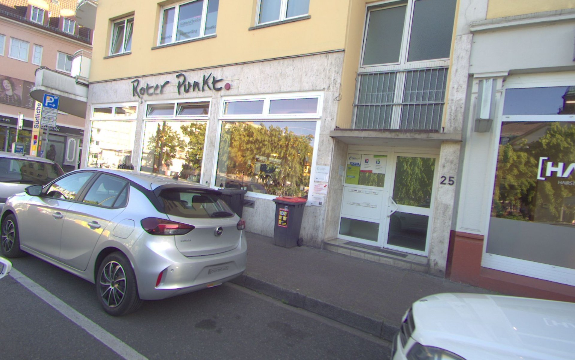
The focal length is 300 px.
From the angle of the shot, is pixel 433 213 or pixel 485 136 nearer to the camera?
pixel 485 136

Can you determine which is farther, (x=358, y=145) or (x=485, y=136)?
(x=358, y=145)

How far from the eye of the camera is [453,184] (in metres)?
5.41

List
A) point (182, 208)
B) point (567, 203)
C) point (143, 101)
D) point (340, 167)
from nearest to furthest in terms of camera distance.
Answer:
point (182, 208) → point (340, 167) → point (567, 203) → point (143, 101)

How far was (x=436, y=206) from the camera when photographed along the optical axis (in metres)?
6.29

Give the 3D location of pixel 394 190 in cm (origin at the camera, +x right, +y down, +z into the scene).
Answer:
(242, 5, 674)

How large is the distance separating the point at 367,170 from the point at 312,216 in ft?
5.59

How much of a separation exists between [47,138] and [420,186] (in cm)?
3050

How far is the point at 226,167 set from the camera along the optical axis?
29.1 feet

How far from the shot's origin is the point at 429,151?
21.1 ft

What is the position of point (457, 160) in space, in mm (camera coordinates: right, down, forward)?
(3058, -476, 5372)

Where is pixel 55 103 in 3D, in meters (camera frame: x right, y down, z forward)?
(-7.63, -2.65, 9.66)

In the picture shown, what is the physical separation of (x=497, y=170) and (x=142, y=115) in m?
10.4

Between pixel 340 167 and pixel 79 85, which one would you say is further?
pixel 79 85

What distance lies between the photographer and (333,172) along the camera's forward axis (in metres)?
6.68

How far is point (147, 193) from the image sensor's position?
3206 millimetres

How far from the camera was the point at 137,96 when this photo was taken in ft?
34.6

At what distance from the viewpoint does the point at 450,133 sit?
17.9ft

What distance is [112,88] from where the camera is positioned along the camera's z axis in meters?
11.3

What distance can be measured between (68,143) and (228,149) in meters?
24.7

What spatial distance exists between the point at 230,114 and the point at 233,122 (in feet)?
1.71

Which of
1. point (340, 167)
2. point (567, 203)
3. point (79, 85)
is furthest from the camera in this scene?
point (79, 85)

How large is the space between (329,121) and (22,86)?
29.1 metres
